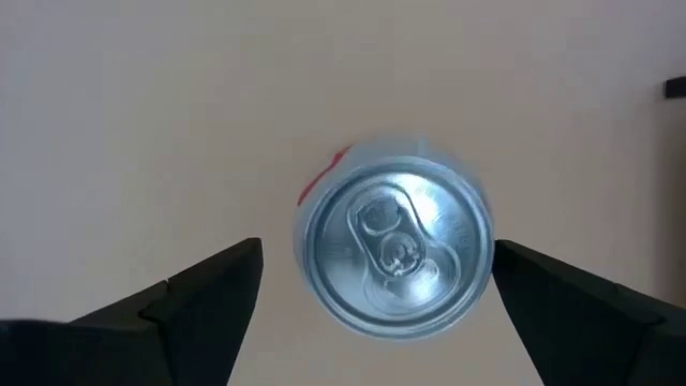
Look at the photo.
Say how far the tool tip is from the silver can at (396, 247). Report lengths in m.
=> 0.012 m from the fingertips.
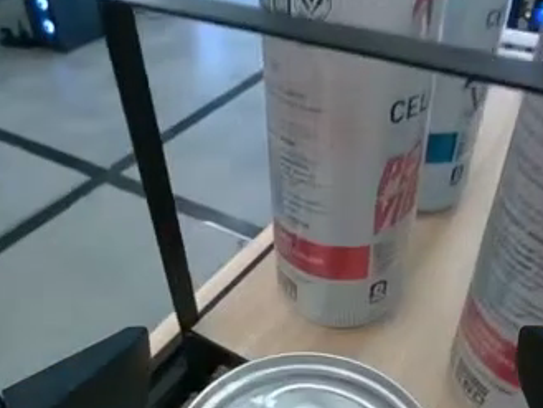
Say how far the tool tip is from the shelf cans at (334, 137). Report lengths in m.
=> 0.082 m from the fingertips.
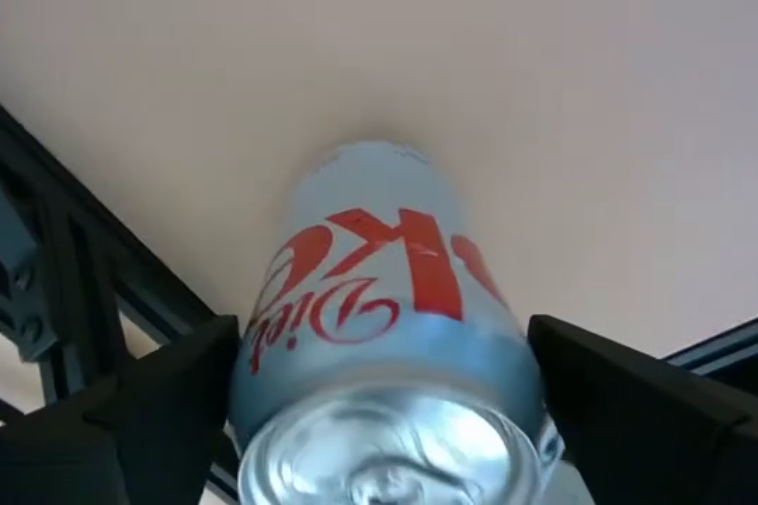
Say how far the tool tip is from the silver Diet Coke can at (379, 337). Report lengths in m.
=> 0.035 m from the fingertips.
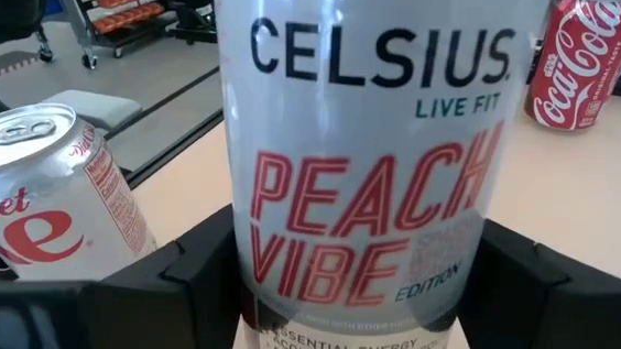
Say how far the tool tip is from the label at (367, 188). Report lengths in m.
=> 0.053 m from the fingertips.
